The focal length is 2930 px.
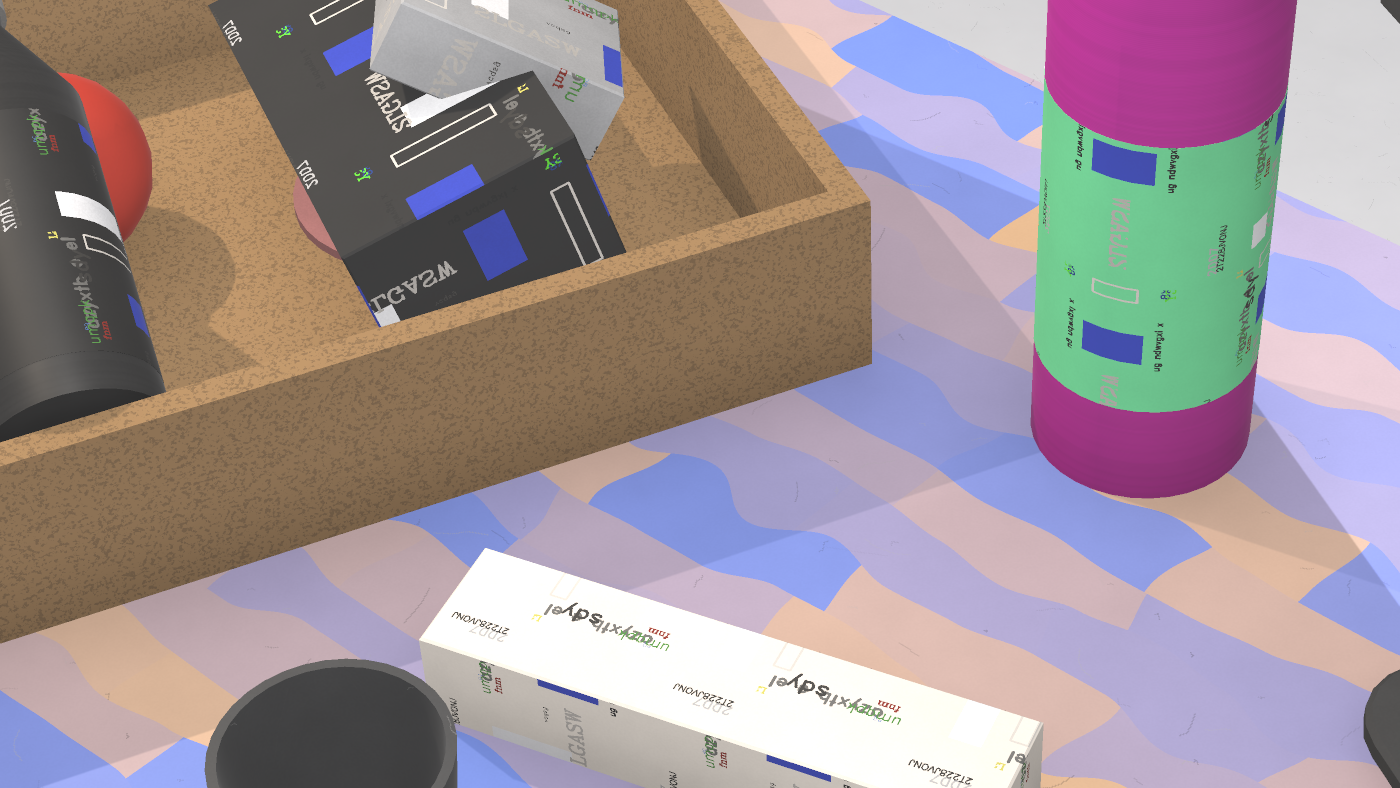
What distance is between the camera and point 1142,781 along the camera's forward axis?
2.969ft

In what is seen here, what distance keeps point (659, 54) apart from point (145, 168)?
206 mm

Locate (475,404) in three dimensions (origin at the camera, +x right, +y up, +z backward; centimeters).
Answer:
(-7.6, -0.4, -98.9)

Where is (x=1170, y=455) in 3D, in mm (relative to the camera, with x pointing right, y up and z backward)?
(158, -21, -983)

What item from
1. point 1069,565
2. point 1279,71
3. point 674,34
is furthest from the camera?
point 674,34

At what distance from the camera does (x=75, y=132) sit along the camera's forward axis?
39.57 inches

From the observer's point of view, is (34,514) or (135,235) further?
(135,235)

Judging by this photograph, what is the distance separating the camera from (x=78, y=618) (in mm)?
977

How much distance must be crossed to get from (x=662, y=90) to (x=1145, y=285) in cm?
28.9

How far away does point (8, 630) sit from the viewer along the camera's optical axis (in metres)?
0.97

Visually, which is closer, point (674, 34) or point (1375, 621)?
point (1375, 621)

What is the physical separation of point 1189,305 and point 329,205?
302 millimetres

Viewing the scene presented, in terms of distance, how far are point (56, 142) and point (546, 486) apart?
204 millimetres

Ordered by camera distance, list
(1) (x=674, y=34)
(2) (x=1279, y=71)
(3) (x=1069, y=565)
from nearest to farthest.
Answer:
1. (2) (x=1279, y=71)
2. (3) (x=1069, y=565)
3. (1) (x=674, y=34)

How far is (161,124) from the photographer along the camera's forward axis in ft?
3.85

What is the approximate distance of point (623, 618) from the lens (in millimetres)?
915

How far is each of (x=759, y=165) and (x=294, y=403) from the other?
211 mm

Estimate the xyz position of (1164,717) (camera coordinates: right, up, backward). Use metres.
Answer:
(0.147, -0.102, -0.924)

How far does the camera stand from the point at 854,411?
1.03 m

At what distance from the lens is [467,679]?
0.92 m

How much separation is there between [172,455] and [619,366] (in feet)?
0.51

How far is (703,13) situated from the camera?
3.573 ft

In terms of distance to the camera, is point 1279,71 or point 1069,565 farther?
point 1069,565
